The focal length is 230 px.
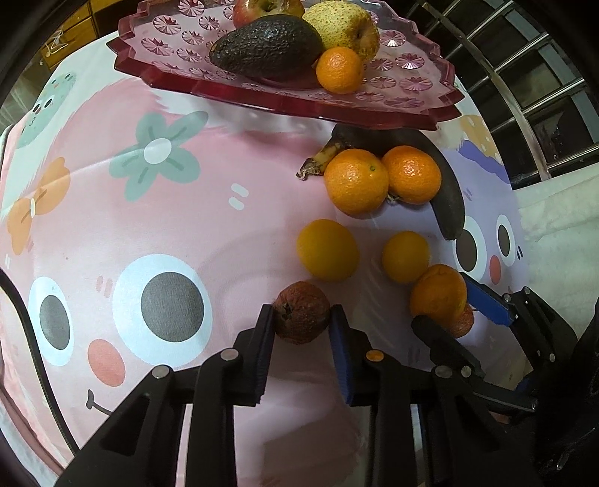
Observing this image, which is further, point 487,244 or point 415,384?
point 487,244

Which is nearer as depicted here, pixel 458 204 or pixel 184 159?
pixel 184 159

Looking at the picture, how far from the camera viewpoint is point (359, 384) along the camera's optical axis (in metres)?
0.068

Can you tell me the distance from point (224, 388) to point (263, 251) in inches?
3.36

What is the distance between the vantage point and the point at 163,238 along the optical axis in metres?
0.122

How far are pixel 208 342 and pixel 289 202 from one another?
9.9cm

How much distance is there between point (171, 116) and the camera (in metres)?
0.130

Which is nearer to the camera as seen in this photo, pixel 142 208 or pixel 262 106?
pixel 262 106

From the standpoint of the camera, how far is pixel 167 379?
0.061 m

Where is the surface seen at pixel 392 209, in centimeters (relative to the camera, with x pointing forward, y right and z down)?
(16.1, 7.1, -3.3)

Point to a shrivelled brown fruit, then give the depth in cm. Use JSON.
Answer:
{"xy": [301, 318], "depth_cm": 11.0}

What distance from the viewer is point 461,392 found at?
0.169ft

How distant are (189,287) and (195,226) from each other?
0.037 metres

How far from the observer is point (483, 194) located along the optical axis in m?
0.200

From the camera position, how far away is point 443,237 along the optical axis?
17.2 cm

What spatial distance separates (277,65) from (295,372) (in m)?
0.205

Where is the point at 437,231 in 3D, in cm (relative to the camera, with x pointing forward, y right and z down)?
(17.1, 11.9, -1.9)

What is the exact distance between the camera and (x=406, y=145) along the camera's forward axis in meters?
0.133
